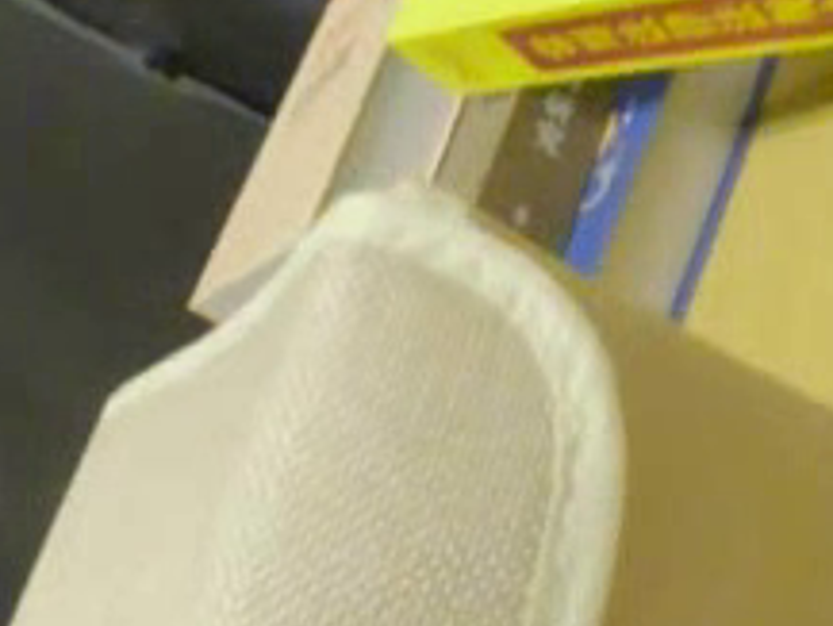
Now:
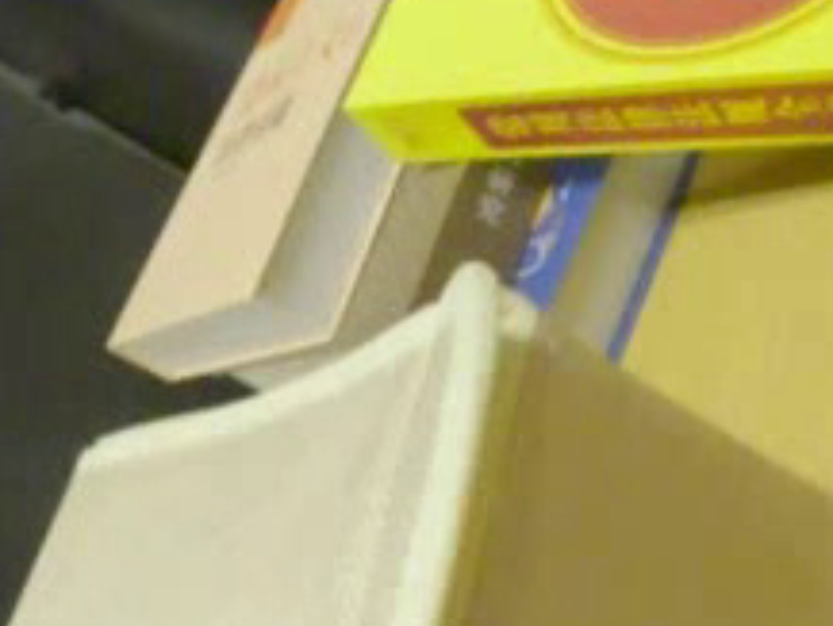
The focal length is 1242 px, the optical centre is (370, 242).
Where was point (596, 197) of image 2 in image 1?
[658, 119]
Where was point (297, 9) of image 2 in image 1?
out of view
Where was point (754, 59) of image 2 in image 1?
out of view
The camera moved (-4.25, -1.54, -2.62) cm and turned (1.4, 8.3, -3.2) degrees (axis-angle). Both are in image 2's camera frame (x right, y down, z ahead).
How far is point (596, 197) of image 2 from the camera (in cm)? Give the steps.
Match in image 1: (658, 119)
Lens distortion: too large to triangulate
Depth by eye ≈ 45.4 cm
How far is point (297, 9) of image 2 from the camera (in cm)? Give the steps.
Match in image 1: out of view, so can't triangulate
Depth by eye ≈ 67.6 cm
